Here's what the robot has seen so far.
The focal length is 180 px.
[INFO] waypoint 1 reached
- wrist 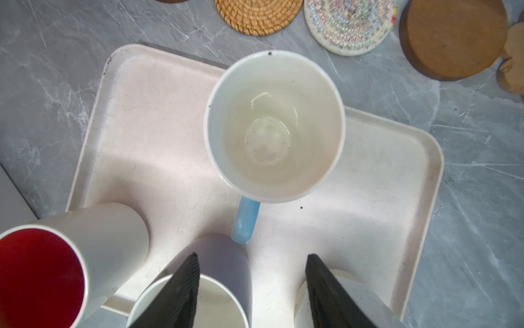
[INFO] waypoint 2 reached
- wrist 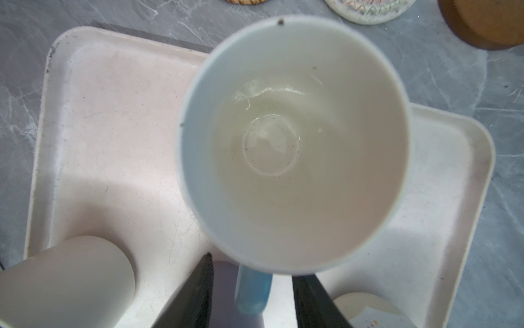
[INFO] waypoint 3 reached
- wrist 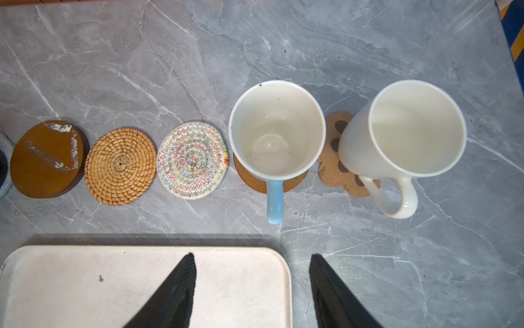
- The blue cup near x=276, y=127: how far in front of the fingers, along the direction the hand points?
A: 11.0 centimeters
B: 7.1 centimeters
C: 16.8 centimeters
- C
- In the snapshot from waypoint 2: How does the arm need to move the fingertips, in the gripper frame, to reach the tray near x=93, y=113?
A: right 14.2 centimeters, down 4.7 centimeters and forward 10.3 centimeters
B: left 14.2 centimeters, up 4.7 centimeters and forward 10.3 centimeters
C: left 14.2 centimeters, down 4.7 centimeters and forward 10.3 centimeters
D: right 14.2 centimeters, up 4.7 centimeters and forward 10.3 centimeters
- B
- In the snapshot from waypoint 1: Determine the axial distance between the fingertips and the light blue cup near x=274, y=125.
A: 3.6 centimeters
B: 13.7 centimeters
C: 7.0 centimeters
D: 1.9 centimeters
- B
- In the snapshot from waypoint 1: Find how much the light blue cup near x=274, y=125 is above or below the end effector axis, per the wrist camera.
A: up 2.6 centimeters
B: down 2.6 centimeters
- A
